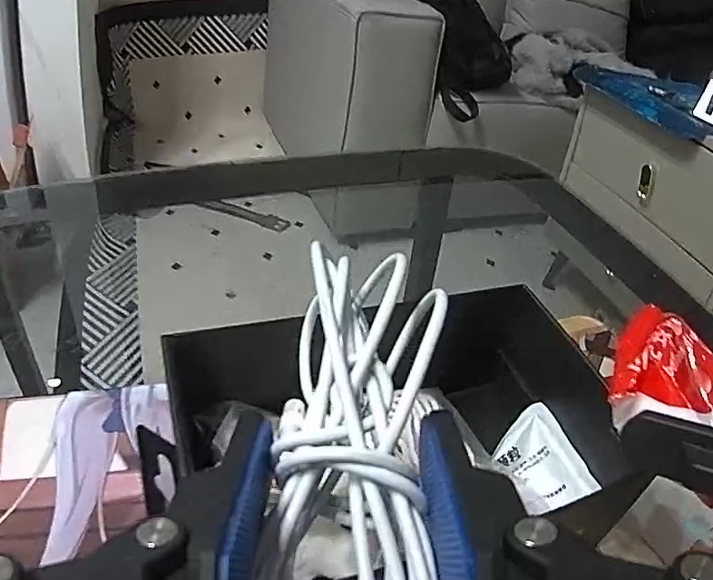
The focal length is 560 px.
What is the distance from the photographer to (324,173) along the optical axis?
1.792 ft

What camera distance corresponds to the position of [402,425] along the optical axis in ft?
0.41

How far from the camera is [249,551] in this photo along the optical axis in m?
0.09

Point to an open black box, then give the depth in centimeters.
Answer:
(262, 347), 23.6 centimeters

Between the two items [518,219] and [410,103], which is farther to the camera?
[410,103]

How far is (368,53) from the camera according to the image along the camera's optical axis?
0.96 meters

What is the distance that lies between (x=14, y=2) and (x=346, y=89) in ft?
2.39

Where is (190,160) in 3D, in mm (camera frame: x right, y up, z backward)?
(-483, 378, -1547)

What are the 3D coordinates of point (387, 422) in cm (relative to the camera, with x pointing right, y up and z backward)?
(0.7, -3.0, -12.3)

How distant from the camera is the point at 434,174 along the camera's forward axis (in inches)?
23.14

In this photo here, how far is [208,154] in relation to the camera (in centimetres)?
158.0

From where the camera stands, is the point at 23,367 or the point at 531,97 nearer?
the point at 23,367

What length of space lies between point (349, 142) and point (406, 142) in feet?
0.41

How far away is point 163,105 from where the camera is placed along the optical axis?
63.93 inches

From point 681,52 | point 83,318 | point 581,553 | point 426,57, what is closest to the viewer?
point 581,553

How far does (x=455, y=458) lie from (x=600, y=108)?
99.1cm

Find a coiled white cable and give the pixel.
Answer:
[353,478]

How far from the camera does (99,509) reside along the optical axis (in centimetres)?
22.6

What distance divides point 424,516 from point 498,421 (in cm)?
19.1
